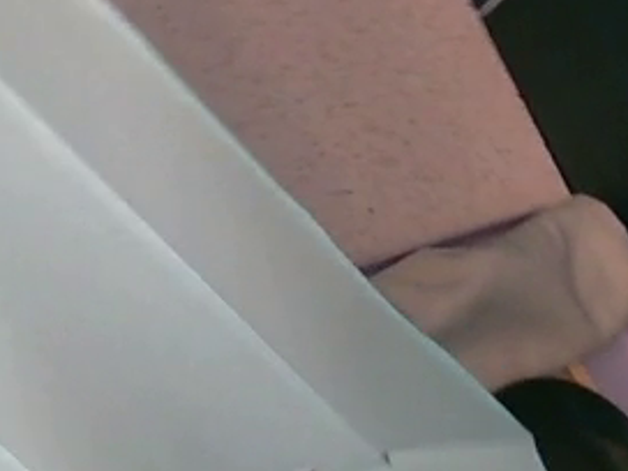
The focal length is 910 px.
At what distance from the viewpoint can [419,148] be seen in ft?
1.927

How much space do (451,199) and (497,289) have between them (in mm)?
104

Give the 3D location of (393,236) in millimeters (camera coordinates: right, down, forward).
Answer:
(45, 1, 545)

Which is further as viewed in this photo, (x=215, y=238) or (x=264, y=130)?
(x=264, y=130)

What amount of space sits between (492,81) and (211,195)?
1.713 feet

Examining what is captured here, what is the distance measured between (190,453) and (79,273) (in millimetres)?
56

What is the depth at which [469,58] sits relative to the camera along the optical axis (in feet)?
2.132

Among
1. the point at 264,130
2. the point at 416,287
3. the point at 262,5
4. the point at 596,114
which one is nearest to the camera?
the point at 416,287

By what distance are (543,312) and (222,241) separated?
38.9 centimetres

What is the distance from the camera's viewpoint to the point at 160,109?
14.7 centimetres

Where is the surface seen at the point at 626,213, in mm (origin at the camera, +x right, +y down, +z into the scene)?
(197, -13, 617)

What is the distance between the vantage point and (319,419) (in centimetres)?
19.1

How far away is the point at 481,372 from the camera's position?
510mm

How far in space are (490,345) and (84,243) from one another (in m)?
0.367

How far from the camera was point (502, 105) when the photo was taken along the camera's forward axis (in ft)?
2.119

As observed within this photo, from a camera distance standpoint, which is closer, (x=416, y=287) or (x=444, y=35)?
(x=416, y=287)

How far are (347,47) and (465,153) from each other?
102mm

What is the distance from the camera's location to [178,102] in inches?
5.68

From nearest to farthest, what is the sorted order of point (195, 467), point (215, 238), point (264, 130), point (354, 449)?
point (215, 238), point (354, 449), point (195, 467), point (264, 130)

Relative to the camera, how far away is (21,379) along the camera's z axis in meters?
0.217

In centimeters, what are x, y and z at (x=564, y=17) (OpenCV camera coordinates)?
(16.0, -14.2, 62.6)

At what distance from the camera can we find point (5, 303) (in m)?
0.201

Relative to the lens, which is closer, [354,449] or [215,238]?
[215,238]
